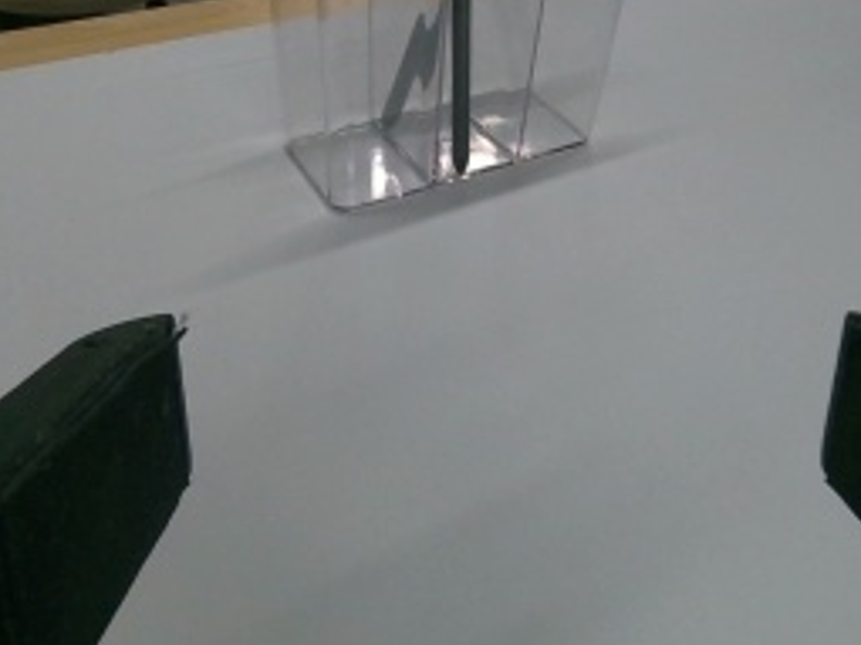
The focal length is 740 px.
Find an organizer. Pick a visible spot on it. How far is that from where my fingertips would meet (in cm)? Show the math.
Where the fingertips would meet: pixel (492, 352), depth ~ 11.4 cm
Organizer: pixel (447, 21), depth ~ 24.9 cm
Forward = object depth - fingertip depth = 24.9 - 11.4 = 13.5 cm
Right of the fingertips ~ -0.4 cm
Down from the fingertips ~ -10.4 cm
Total distance = sqrt(forward**2 + right**2 + down**2) = sqrt(13.5**2 + (-0.4)**2 + (-10.4)**2) = 17.0 cm
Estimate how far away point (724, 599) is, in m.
0.180
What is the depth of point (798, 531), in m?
0.195
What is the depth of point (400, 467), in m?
0.204
